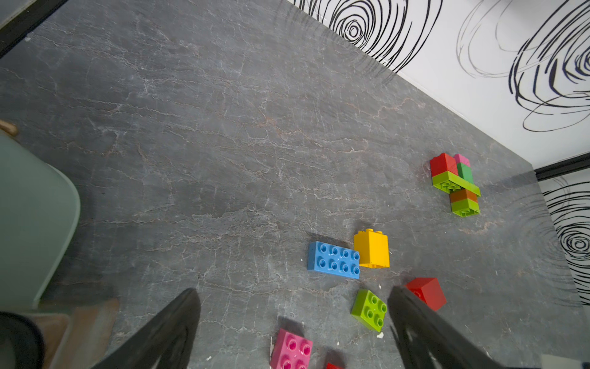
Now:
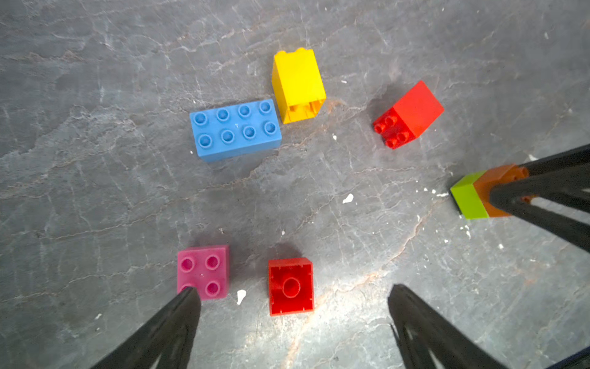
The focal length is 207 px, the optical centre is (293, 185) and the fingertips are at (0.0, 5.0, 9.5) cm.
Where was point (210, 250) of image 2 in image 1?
[305, 340]
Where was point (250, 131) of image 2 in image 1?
[345, 267]
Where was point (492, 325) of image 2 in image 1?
out of view
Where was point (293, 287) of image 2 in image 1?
out of view
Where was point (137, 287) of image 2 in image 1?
[241, 345]
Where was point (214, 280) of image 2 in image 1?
[304, 365]
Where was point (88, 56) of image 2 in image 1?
[268, 178]
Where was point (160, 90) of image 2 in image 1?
[296, 213]
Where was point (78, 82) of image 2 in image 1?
[258, 190]
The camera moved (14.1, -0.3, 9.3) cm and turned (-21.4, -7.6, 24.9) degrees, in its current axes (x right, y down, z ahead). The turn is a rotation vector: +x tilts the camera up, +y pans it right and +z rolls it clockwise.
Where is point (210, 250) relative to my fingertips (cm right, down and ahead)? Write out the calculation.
In image 1: (305, 340)
Lens distortion: small
Corrected for the turn = (305, 340) rotated by (21.4, 7.6, -24.9) degrees = (369, 226)
Parallax in x = 369 − 210 = 159 px
Pixels from centre = 369 − 293 = 76 px
Depth = (focal length × move right − pixels from centre × move ahead) / parallax = (207 × 14.1 − 76 × 9.3) / 159 = (2918.7 − 706.8) / 159 = 2211.9 / 159 = 13.9 cm
Right of the camera ≈ -5.6 cm
Down from the camera ≈ 4.0 cm
From the fingertips = (right, down, depth) − fingertips = (-5.6, 4.0, 13.9) − (0.0, 5.0, 9.5) = (-5.6, -1.0, 4.4) cm
Is that point where the fingertips would close? no
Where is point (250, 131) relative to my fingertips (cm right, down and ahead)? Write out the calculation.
In image 1: (345, 267)
Lens distortion: small
Corrected for the turn = (345, 267) rotated by (21.4, 7.6, -24.9) degrees = (385, 155)
Parallax in x = 385 − 250 = 135 px
Pixels from centre = 385 − 293 = 92 px
Depth = (focal length × move right − pixels from centre × move ahead) / parallax = (207 × 14.1 − 92 × 9.3) / 135 = (2918.7 − 855.6) / 135 = 2063.1 / 135 = 15.3 cm
Right of the camera ≈ -3.2 cm
Down from the camera ≈ -3.8 cm
From the fingertips = (right, down, depth) − fingertips = (-3.2, -3.8, 15.3) − (0.0, 5.0, 9.5) = (-3.2, -8.8, 5.8) cm
Is that point where the fingertips would close? no
